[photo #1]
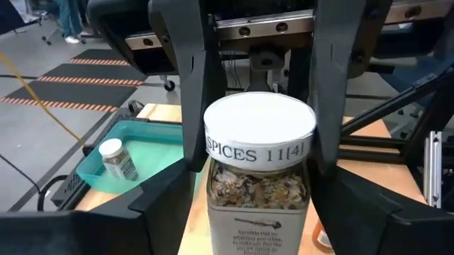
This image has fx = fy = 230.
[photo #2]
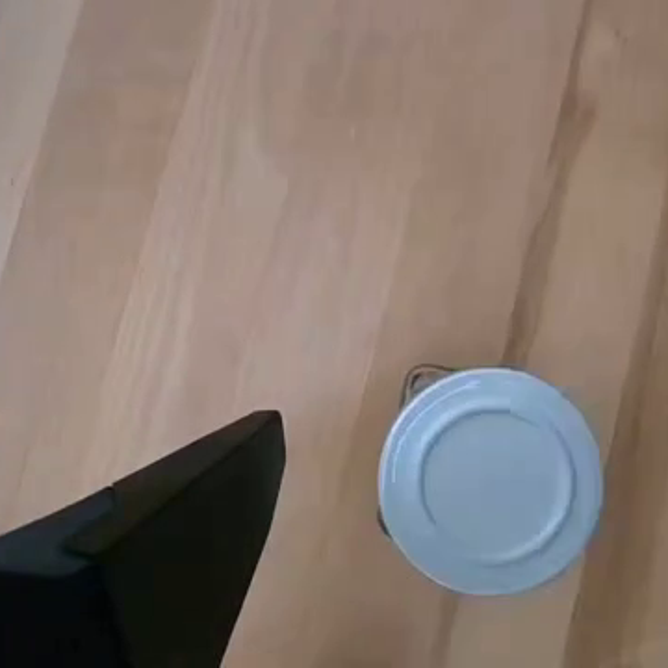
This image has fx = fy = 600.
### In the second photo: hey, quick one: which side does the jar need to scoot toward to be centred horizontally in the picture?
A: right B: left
B

